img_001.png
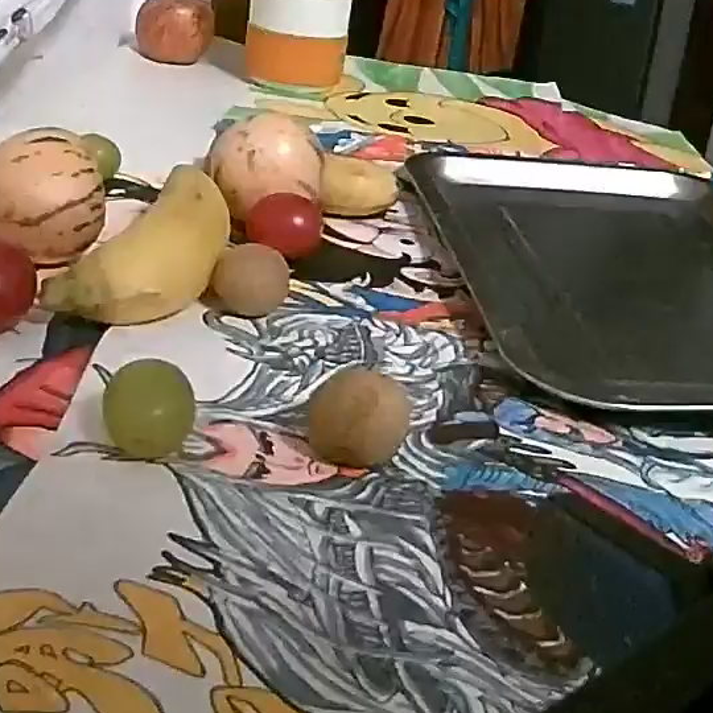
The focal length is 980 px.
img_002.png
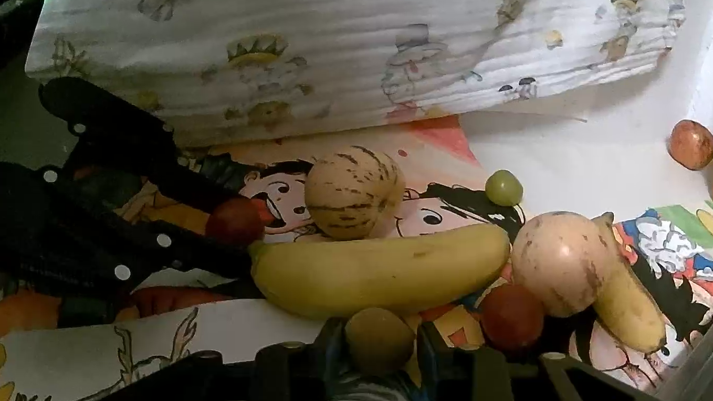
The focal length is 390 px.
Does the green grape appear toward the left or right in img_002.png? right
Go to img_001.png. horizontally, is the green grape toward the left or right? left
